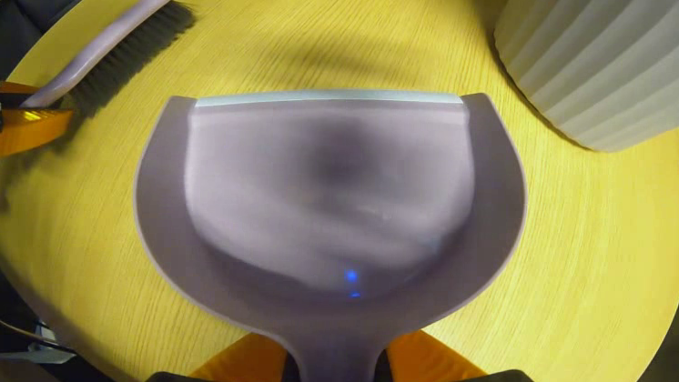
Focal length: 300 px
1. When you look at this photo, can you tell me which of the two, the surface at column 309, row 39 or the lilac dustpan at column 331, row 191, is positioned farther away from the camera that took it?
the surface at column 309, row 39
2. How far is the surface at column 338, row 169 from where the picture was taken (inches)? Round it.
6 in
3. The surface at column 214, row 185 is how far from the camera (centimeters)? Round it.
16 cm
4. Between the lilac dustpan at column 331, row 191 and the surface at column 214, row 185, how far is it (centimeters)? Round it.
7 cm
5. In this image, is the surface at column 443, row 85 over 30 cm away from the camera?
no
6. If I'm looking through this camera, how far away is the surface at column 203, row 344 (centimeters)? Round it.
14 cm
